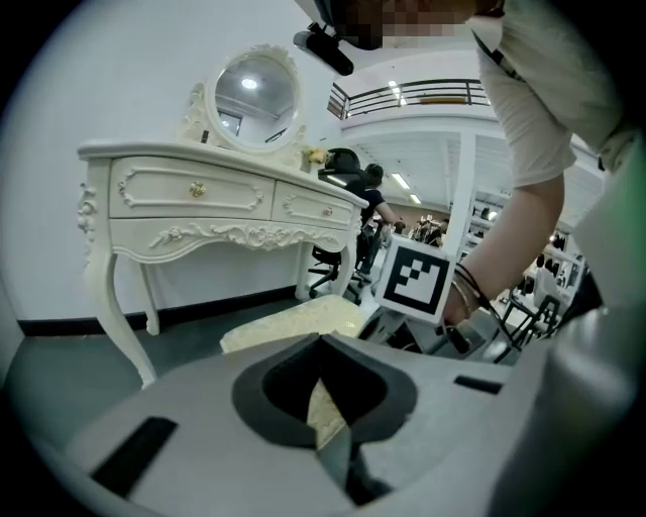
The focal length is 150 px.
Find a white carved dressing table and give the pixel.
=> x=203, y=193
